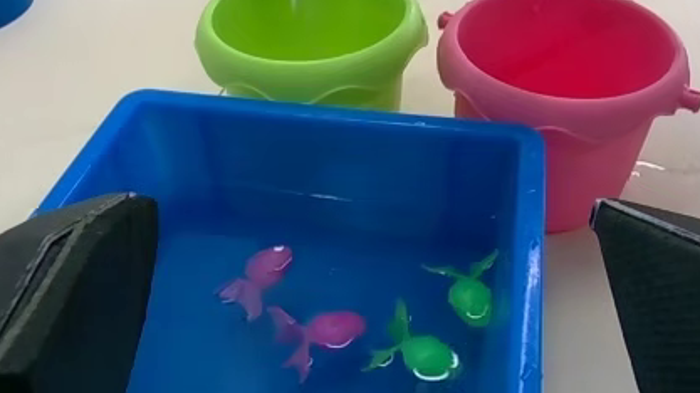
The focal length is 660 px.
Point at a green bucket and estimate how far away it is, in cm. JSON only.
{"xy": [301, 47], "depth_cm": 40.1}
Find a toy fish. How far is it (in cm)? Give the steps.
Position in the image: (264, 269)
Edge pixels: (239, 303), (289, 249)
Size in the image = sqrt((289 - 239)^2 + (303 - 249)^2) = 74 px
Physical size ≈ 3.7 cm
Distance from the camera = focal length * physical size / size in the image = 660 * 3.7 / 74 = 33.0 cm
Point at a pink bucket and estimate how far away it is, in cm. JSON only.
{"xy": [578, 64], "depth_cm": 37.1}
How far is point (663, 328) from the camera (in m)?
0.082
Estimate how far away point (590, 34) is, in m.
0.362
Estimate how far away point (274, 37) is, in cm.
39.4
